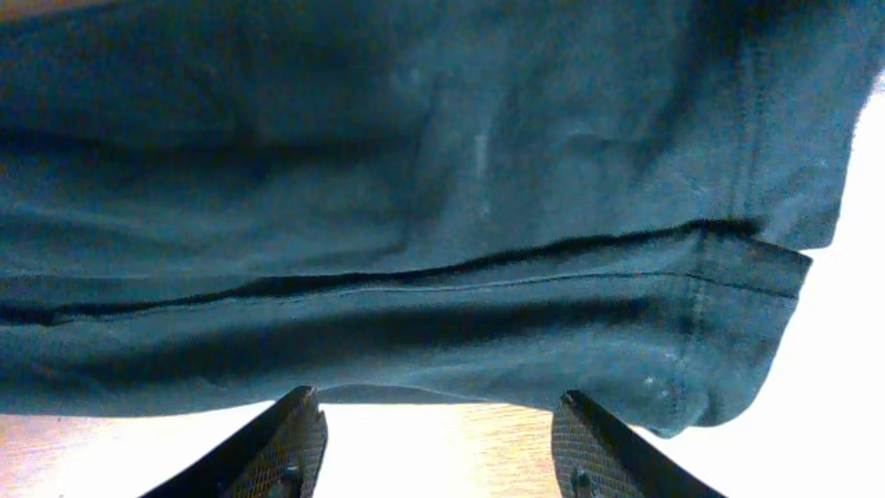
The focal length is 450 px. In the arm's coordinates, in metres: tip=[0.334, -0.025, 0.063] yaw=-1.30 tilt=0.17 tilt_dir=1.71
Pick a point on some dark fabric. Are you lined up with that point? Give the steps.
Dark fabric: pixel (474, 199)
Where the gripper would land: (474, 263)
Gap right in the image ~ -0.001 m
Gap up in the image ~ 0.024 m
Image right, in the arm's axes = (cos(yaw), sin(yaw)) = (cos(-1.30), sin(-1.30)) = (0.267, -0.964)
Image up, in the arm's axes = (-sin(yaw), cos(yaw)) = (0.964, 0.267)
Move = gap right * image right + gap up * image up = -0.001 * (0.267, -0.964) + 0.024 * (0.964, 0.267) = (0.023, 0.007) m
Target = tip + move = (0.334, -0.025) + (0.023, 0.007) = (0.357, -0.018) m
Length of the move = sqrt(0.023**2 + 0.007**2) = 0.024 m
Lined up (within 0.02 m)? 0.024 >= 0.02, so no
